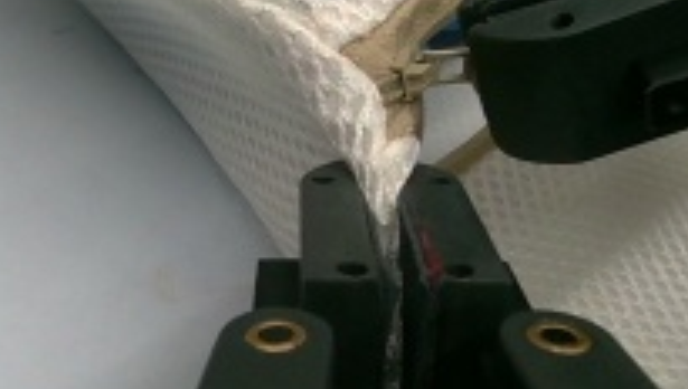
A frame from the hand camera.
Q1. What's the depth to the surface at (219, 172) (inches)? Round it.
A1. About 7 inches

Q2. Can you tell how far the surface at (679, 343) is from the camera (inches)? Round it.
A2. About 7 inches

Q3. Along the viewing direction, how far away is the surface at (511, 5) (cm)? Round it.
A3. About 11 centimetres

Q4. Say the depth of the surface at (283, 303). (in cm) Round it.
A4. About 8 centimetres

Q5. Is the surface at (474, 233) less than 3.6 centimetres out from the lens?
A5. No

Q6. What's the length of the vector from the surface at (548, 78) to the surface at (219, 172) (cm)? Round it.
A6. About 10 centimetres

